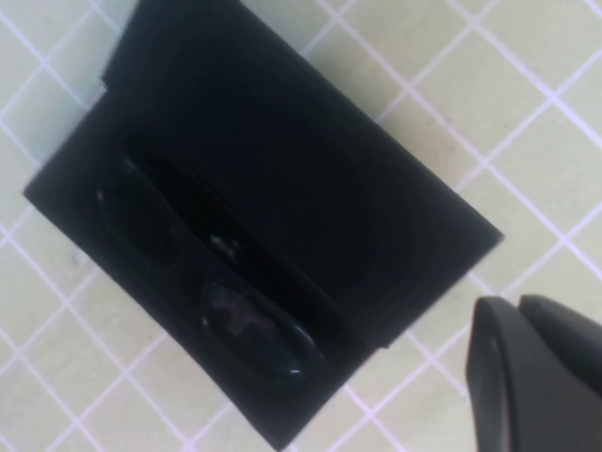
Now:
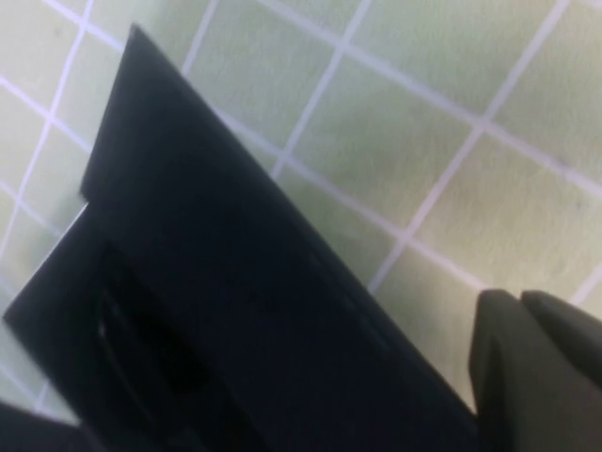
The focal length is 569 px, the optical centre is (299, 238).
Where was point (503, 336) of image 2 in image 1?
on the gripper
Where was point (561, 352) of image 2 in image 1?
on the gripper
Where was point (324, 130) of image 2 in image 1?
hidden
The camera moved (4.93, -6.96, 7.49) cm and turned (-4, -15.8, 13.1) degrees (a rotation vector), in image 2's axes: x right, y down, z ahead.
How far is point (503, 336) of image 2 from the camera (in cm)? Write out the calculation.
Same point in image 1: it moves with the camera, so can't triangulate
Depth ≈ 8.7 cm
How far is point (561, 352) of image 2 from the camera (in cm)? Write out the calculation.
Same point in image 1: it moves with the camera, so can't triangulate
Depth ≈ 7.8 cm
